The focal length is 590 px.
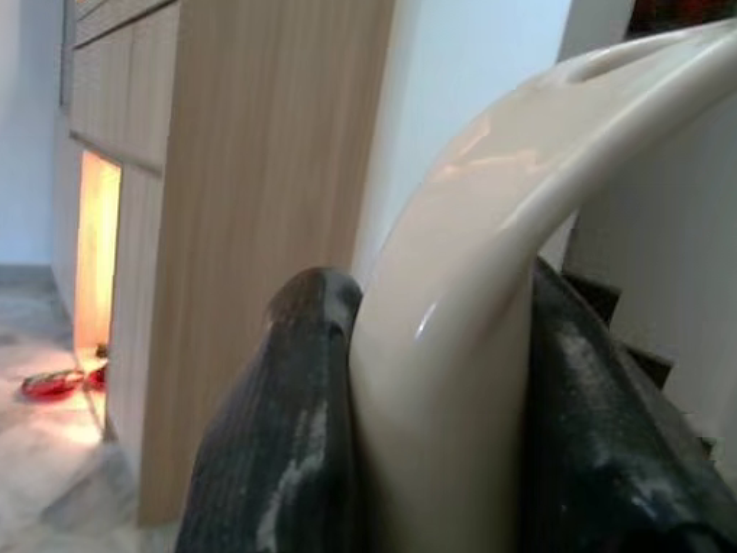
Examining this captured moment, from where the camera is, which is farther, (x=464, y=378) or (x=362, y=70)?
(x=362, y=70)

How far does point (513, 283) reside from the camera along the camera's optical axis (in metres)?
0.058

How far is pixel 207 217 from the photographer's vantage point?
42.06 inches

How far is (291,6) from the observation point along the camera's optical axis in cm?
104.7

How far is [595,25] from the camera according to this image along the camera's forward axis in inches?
36.25

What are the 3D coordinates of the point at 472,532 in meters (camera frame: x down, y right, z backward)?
(0.028, 0.011, -0.063)

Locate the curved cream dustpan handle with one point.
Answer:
[520,168]

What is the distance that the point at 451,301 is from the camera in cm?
5.8

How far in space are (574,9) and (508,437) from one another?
38.32 inches

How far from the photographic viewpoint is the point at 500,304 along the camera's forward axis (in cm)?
5.8

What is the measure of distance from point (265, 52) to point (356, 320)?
3.509ft

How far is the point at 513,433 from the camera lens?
0.204 feet

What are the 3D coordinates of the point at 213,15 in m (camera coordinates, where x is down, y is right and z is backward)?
(-0.440, -0.261, -0.979)

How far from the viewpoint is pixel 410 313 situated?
61 millimetres

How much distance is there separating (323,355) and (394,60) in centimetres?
120.2

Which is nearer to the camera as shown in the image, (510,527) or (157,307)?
(510,527)
